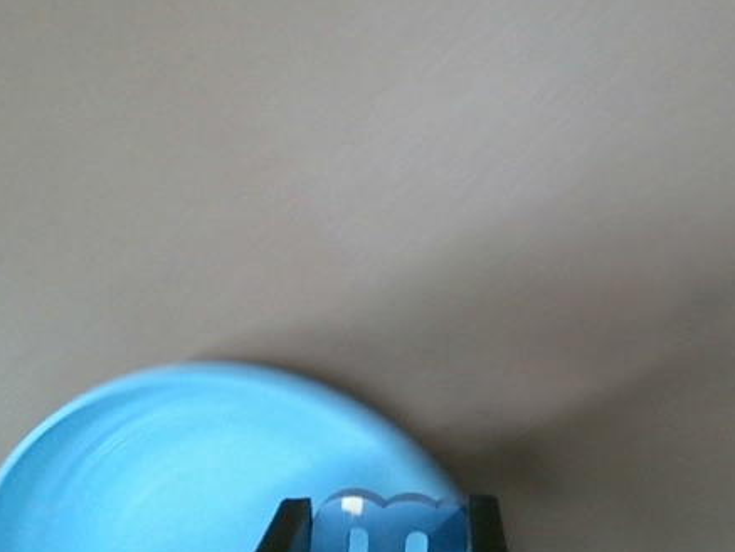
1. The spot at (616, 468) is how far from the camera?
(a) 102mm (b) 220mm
(b)
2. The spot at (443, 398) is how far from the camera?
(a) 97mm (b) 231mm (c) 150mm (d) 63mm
(b)
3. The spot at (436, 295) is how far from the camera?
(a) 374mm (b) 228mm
(b)
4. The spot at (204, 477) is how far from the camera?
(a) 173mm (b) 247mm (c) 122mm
(b)
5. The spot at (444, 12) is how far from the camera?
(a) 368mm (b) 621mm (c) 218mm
(c)
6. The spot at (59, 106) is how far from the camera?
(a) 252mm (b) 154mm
(a)
